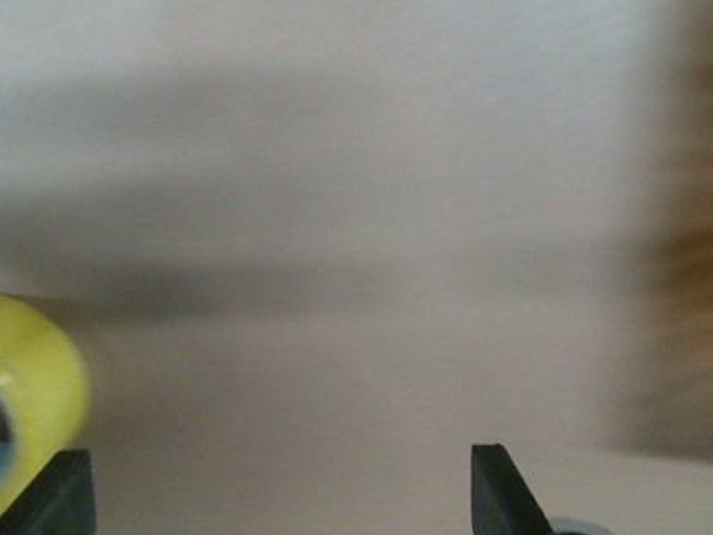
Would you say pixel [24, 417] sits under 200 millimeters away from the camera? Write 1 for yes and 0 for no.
0
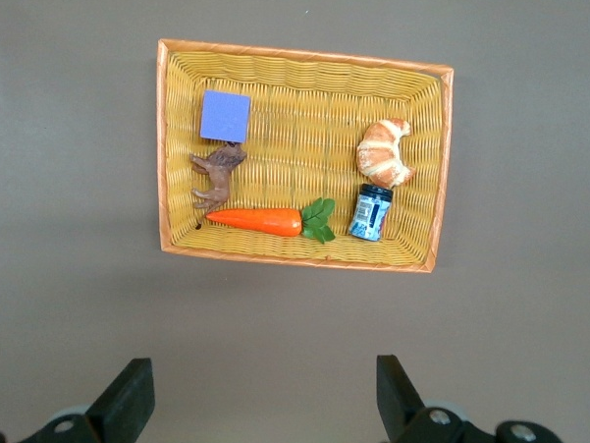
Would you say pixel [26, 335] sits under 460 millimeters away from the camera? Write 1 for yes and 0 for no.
0
